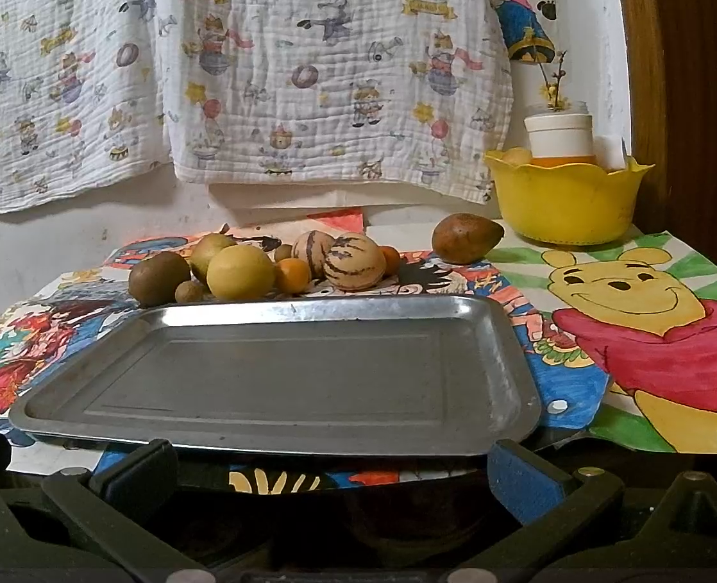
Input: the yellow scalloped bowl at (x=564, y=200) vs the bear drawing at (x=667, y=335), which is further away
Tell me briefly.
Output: Farther: the yellow scalloped bowl
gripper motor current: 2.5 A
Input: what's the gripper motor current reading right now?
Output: 2.5 A
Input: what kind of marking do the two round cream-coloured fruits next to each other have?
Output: dark stripes
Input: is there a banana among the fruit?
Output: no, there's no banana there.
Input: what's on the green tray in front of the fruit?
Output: the tray is actually silver metal, and it's empty.
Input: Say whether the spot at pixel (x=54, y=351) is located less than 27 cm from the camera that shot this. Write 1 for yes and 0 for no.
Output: 0
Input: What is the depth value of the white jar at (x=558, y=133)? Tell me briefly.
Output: Its depth is about 49.1 cm.
